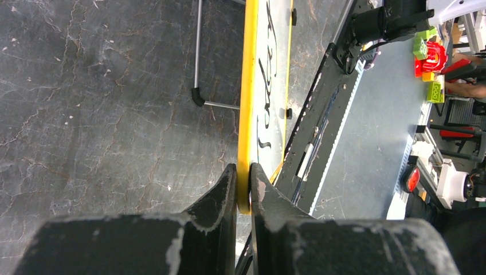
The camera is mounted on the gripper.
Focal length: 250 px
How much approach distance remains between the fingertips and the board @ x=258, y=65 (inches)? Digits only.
1.4
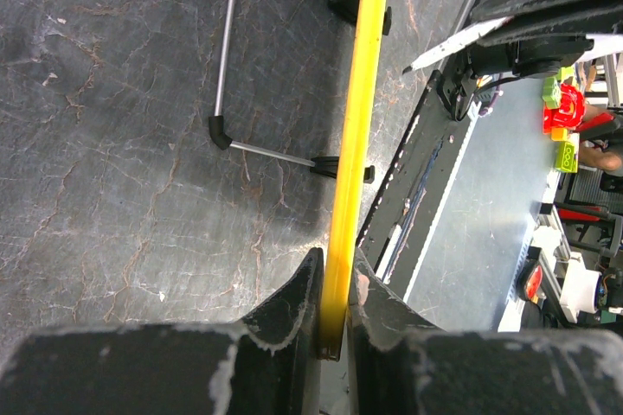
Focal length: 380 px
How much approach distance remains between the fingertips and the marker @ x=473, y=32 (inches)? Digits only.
6.2
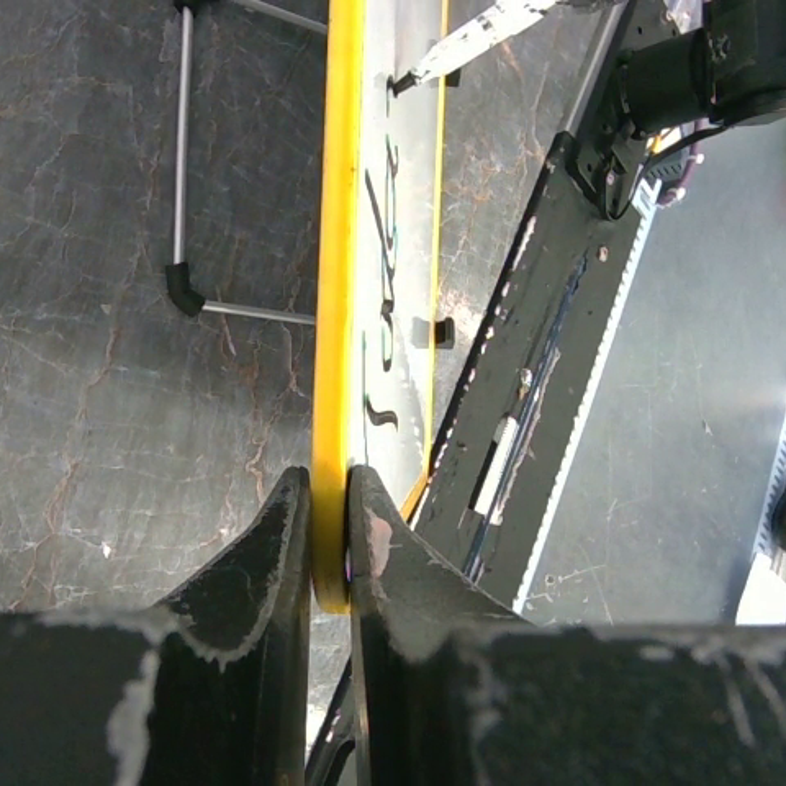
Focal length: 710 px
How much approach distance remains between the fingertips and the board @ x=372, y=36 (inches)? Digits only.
2.5
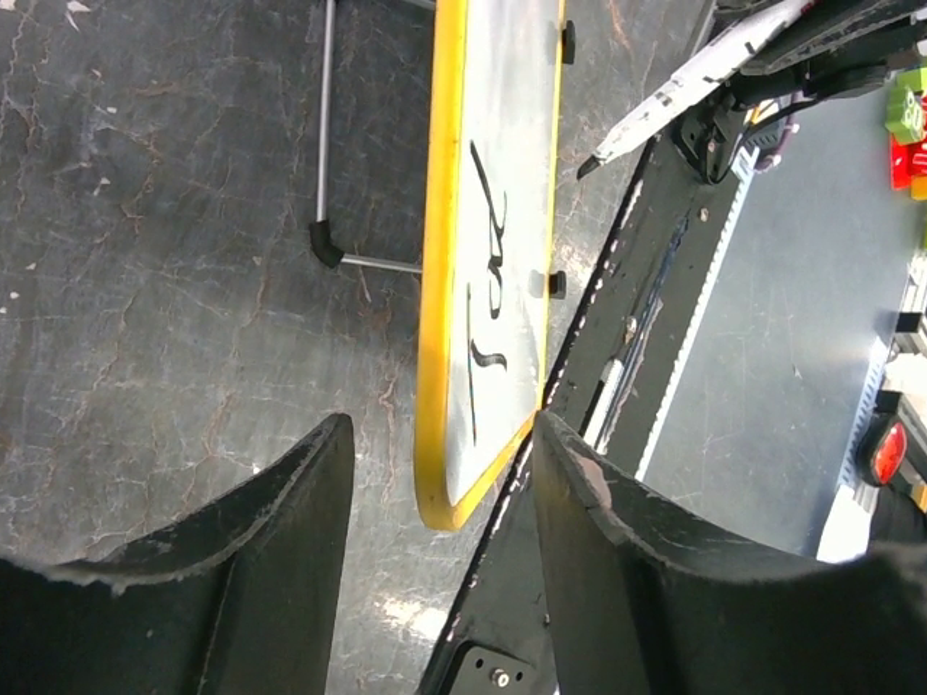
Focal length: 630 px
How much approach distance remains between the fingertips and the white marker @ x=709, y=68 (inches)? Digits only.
2.9
